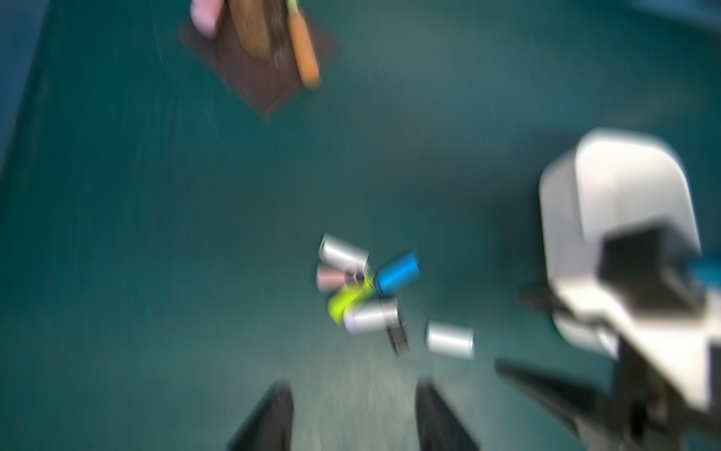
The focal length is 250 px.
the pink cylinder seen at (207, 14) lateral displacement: 16.3 cm to the left
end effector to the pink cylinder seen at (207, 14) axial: 28.5 cm
